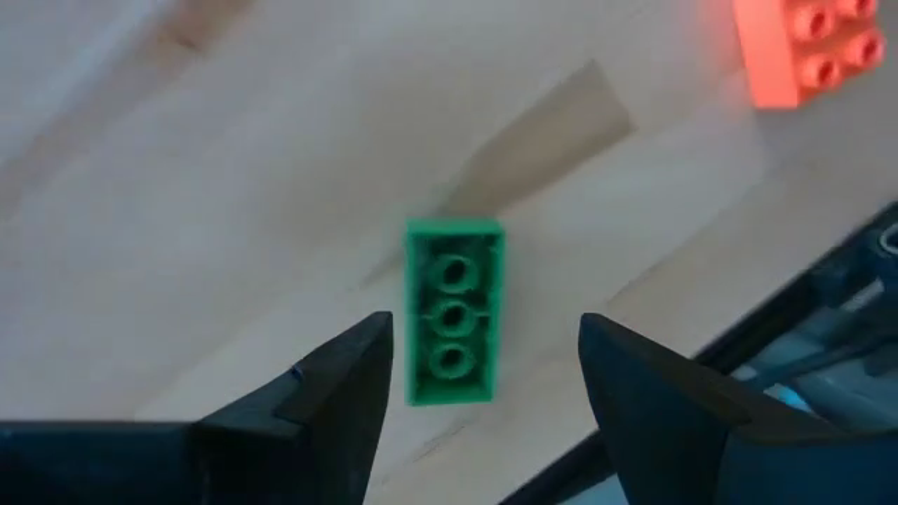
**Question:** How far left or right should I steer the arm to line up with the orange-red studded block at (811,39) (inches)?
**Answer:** 4.2 right

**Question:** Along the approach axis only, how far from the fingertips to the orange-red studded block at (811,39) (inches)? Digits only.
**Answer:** 2.5

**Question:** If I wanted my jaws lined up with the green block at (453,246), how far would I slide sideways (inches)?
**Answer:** 0.4 left

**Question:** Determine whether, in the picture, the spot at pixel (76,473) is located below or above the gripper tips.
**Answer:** below

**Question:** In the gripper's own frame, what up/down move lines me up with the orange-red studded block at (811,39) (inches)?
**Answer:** 2.8 up

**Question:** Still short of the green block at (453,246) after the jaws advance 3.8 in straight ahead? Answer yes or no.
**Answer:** no

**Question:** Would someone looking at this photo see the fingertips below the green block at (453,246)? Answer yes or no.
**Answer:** yes

